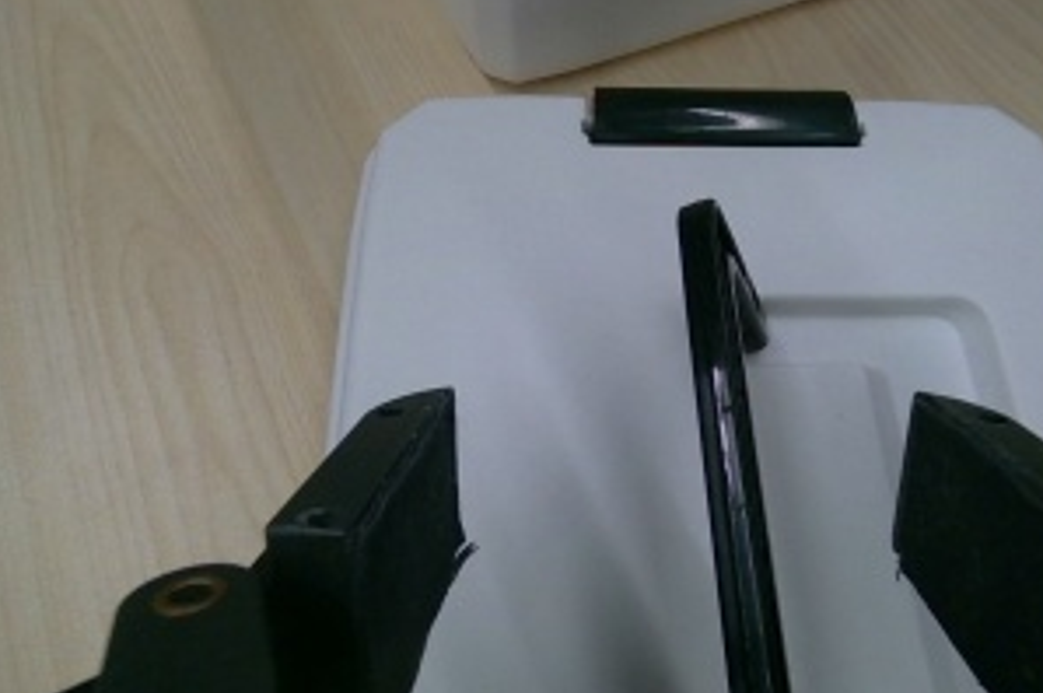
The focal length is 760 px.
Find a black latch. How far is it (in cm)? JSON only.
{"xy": [722, 113], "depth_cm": 18.8}
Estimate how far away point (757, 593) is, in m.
0.10
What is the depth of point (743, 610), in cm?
10.3
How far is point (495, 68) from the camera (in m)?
0.22
